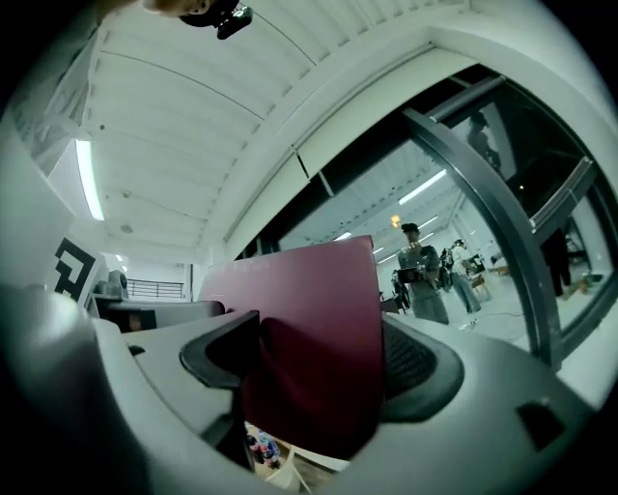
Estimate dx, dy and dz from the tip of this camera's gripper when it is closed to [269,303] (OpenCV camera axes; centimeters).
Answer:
(-2.9, -0.6, 0.5)

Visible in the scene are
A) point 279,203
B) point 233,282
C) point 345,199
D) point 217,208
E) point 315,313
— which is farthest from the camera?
point 345,199

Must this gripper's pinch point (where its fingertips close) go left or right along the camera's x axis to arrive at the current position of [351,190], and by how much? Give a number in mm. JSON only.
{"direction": "right", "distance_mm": 665}

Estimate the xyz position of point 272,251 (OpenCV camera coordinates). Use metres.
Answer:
(-0.420, 0.066, 1.446)

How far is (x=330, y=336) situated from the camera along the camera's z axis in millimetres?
93

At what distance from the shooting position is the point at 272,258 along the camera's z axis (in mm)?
126

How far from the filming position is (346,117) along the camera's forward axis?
0.78m

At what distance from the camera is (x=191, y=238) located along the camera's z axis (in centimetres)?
209.2

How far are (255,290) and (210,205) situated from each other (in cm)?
219.1

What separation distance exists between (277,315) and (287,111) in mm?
1427

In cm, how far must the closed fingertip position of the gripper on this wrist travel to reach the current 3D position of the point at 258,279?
5.1

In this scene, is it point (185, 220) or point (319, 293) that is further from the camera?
point (185, 220)

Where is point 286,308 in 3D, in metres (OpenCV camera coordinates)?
(-0.021, 0.049, 0.106)

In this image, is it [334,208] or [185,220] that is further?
[334,208]

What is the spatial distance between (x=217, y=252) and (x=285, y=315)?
2.24 meters

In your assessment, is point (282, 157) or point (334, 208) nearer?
point (282, 157)

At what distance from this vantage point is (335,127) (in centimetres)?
82.7

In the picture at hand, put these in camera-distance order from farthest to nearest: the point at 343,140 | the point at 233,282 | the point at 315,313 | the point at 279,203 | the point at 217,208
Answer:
the point at 217,208
the point at 279,203
the point at 343,140
the point at 233,282
the point at 315,313

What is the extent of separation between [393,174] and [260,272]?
299.8cm

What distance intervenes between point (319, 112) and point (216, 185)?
139.8 cm

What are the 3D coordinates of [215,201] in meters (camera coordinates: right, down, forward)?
(-1.329, -0.592, 1.709)

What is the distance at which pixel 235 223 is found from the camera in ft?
5.94

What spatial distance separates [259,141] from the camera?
1.14 m

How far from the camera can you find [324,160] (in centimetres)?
86.6

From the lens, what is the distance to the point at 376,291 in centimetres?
9.2

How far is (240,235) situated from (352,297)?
5.833 feet
